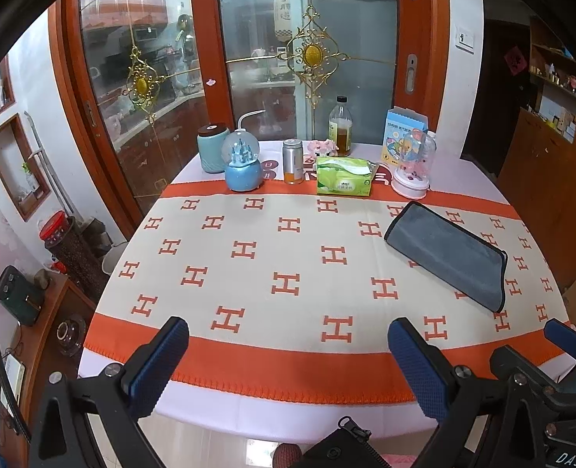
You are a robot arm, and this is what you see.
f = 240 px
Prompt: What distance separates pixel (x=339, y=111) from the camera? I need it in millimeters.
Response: 655 millimeters

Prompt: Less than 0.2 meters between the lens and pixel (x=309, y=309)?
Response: No

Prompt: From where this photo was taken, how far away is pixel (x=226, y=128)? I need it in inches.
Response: 25.7 inches

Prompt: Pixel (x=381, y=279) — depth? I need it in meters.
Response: 0.405 meters

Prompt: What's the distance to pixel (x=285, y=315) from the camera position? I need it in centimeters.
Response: 36.6 centimeters

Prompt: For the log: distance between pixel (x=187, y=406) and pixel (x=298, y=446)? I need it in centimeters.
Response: 76.0 centimeters

